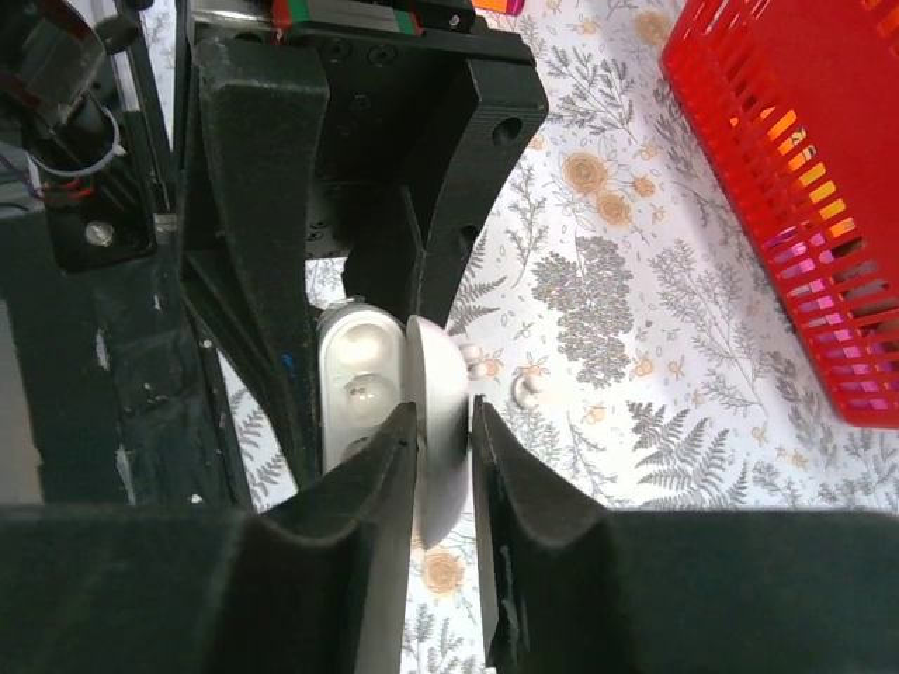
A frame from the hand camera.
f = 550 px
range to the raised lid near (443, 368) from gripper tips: 2.0 cm
